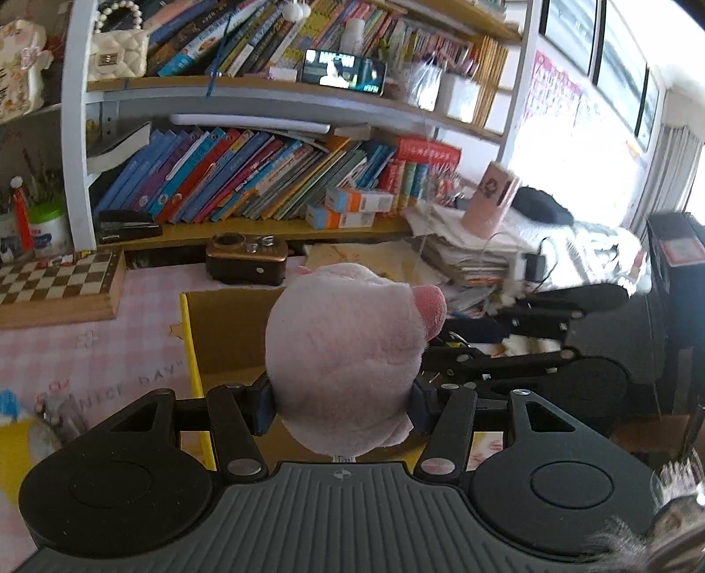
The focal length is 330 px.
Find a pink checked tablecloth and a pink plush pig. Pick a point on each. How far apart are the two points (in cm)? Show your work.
Pink checked tablecloth: at (88, 352), depth ~ 33.3 cm
Pink plush pig: at (349, 352), depth ~ 10.6 cm
Gap across the image ~ 33.5 cm
Depth gap = 33.3 - 10.6 = 22.7 cm
Total distance = sqrt(gap across the image**2 + depth gap**2) = sqrt(33.5**2 + 22.7**2) = 40.5 cm
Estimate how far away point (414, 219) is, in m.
0.706
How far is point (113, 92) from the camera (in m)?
0.409
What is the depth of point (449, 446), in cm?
6.6
